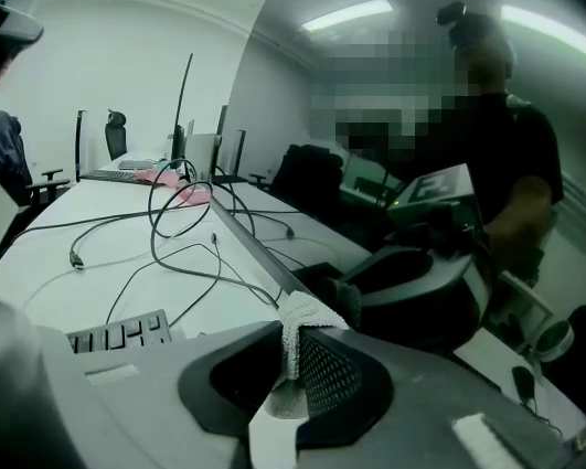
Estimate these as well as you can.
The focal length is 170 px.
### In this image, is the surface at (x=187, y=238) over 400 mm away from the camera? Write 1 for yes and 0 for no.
0

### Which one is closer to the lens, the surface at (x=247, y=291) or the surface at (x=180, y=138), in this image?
the surface at (x=247, y=291)

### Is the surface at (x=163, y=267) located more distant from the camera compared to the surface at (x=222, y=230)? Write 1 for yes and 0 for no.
0

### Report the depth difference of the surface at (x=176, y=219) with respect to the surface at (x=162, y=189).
-166 mm

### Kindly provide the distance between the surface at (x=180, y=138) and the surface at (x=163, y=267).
436 mm

